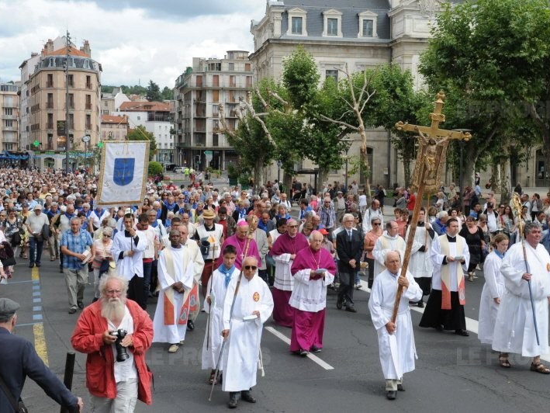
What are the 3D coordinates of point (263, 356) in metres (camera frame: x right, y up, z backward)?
(-0.16, -2.03, -9.60)

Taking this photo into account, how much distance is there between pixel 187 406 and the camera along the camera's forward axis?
24.9ft

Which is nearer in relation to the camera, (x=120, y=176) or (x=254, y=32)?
(x=120, y=176)

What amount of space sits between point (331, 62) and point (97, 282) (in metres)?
44.8

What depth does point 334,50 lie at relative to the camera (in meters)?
54.7

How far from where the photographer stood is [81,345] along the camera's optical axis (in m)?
5.76

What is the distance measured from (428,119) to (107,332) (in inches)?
1222

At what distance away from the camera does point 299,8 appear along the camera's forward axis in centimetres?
5434

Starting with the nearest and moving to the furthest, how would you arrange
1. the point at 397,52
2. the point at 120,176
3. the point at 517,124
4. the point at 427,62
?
the point at 120,176
the point at 517,124
the point at 427,62
the point at 397,52

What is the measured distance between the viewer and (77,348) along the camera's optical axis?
579 cm

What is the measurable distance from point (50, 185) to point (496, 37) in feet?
67.7

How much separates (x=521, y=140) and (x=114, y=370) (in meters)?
36.6

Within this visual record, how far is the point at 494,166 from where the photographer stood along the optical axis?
40.8 metres

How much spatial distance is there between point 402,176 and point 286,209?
39.7 metres

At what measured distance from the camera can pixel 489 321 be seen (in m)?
9.96

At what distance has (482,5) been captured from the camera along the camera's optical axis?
2208cm

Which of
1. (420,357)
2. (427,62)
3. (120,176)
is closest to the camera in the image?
(420,357)

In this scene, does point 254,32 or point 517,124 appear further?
point 254,32

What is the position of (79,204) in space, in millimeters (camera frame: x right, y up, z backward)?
(-5229, 52, -18973)

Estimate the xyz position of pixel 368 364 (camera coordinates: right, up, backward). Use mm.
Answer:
(1218, -2049, -9249)

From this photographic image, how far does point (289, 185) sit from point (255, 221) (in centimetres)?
3101

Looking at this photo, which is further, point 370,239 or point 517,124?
point 517,124

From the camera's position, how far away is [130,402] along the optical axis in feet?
19.4
